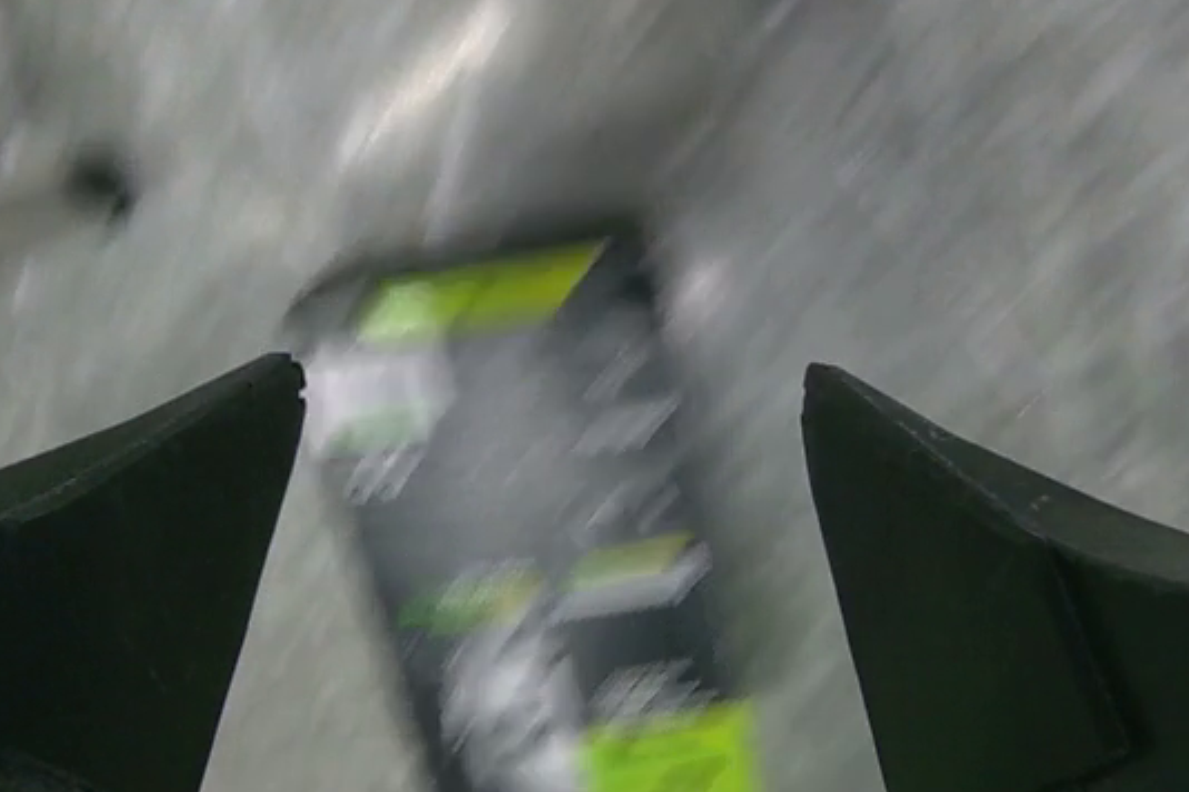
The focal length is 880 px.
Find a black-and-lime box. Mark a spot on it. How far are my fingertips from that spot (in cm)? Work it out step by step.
Where the fingertips would meet: at (550, 380), depth ≈ 14.9 cm
Black-and-lime box: at (502, 443), depth ≈ 22.1 cm
Ahead = object depth − fingertip depth = 22.1 − 14.9 = 7.2 cm
Right of the fingertips ≈ -1.5 cm
Down from the fingertips ≈ 2.4 cm
Distance = √(ahead² + right² + down²) = √(7.2² + (-1.5)² + 2.4²) = 7.7 cm
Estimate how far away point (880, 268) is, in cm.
26.5
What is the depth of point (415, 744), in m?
0.247
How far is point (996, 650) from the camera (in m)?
0.079
